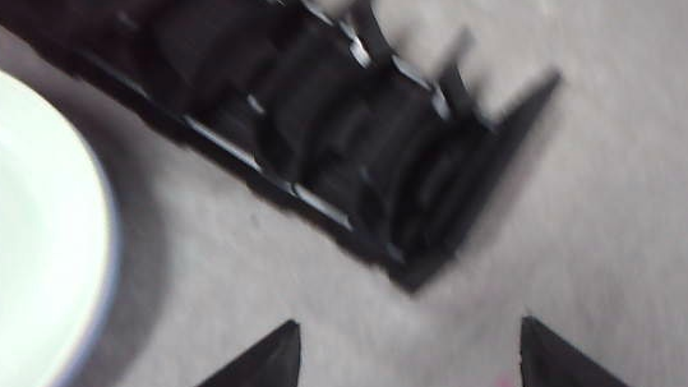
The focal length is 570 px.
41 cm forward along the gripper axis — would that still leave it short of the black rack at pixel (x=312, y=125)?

no

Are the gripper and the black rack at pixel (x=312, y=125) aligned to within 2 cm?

no

